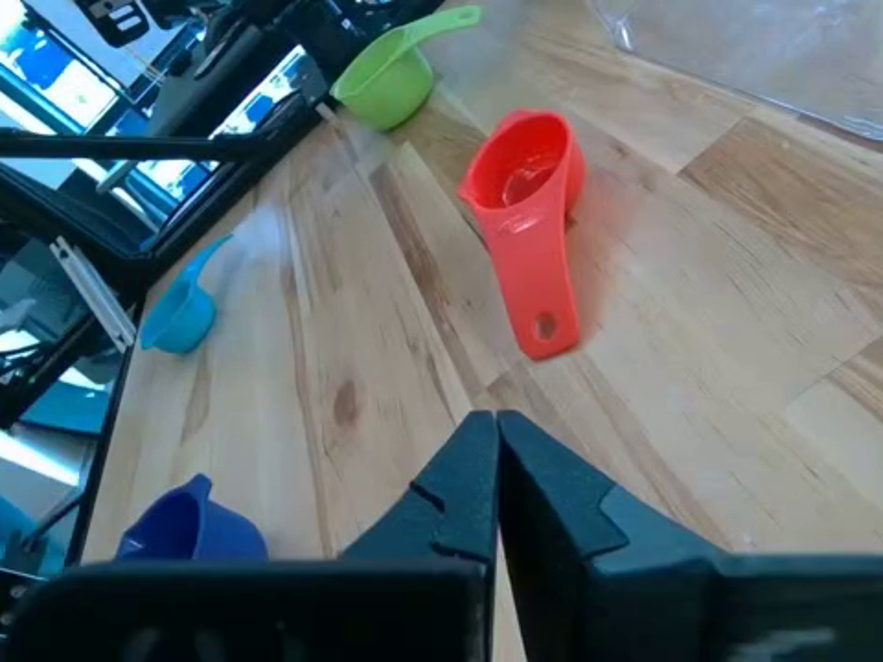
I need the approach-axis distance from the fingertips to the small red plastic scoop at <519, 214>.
About 183 mm.
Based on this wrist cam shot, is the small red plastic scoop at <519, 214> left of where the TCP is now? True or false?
false
